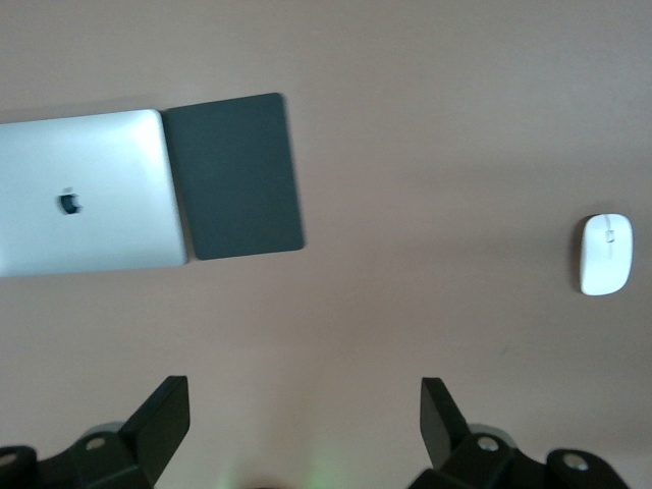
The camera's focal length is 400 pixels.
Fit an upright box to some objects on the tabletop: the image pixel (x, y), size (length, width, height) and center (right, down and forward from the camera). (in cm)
white computer mouse: [607, 240], [10.9, 6.1, 2.7], [36.7, 1.3, 51.9] cm

